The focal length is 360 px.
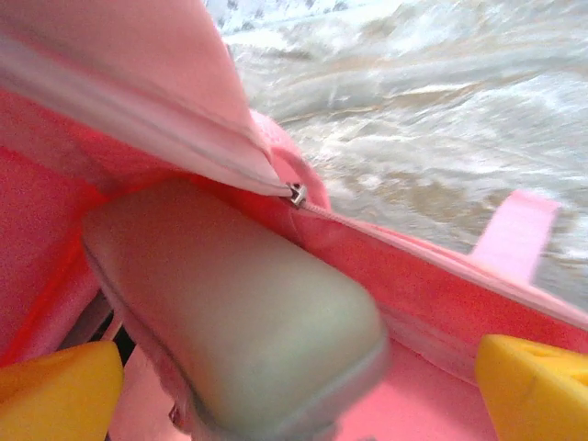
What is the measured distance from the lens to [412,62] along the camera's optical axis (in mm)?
304

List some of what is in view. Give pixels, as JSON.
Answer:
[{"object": "zip slider", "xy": [296, 194]}]

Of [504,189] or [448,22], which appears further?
[448,22]

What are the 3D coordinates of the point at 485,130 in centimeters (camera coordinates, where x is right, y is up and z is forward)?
(13.7, 6.5, 25.6)

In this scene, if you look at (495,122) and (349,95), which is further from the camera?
(349,95)

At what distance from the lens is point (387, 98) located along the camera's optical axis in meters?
0.298

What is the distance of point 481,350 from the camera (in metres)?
0.093

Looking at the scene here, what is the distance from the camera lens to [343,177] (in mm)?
283

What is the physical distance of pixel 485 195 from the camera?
9.38 inches

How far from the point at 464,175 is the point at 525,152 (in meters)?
0.042

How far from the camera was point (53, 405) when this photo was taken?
69 mm

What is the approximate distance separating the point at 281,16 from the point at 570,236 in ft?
1.144

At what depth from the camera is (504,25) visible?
11.22 inches

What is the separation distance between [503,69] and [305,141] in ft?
0.533

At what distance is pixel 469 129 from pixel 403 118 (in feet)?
0.162

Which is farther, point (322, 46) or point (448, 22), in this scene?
point (322, 46)

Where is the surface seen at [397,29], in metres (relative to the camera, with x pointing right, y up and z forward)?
(0.093, 0.174, 0.325)

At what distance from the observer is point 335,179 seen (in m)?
0.285
